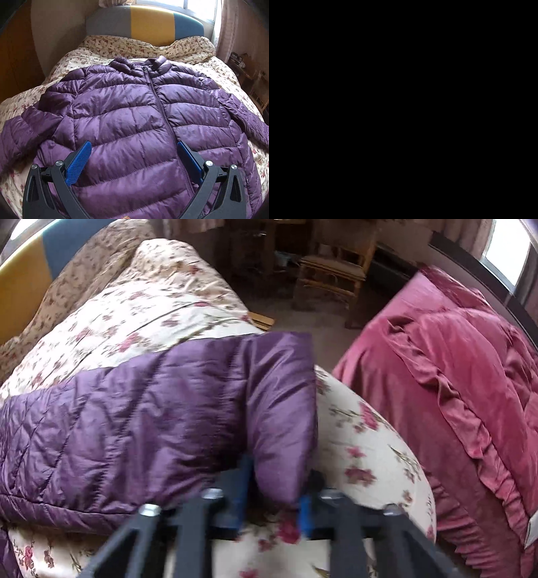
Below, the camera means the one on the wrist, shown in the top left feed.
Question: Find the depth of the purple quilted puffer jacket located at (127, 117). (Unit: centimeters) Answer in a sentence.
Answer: The estimated depth of the purple quilted puffer jacket located at (127, 117) from the camera is 16.1 centimeters.

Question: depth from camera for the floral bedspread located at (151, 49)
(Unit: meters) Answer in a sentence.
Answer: The depth of the floral bedspread located at (151, 49) is 0.664 meters.

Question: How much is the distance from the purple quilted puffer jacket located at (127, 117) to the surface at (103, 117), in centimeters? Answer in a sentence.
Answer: Measured point to point, the purple quilted puffer jacket located at (127, 117) and the surface at (103, 117) are 3.9 centimeters apart.

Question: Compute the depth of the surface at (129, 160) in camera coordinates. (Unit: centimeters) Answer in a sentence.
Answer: The distance from the camera to the surface at (129, 160) is 11.5 centimeters.

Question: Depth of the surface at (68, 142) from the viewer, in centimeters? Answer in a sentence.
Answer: The surface at (68, 142) appears at a camera distance of 11.8 centimeters.

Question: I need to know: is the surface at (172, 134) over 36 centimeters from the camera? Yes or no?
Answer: no

